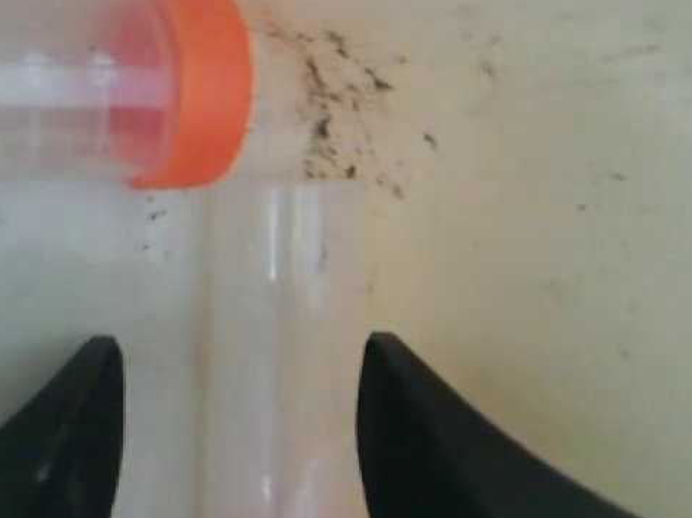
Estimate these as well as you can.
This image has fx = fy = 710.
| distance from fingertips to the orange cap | 5.5 cm |
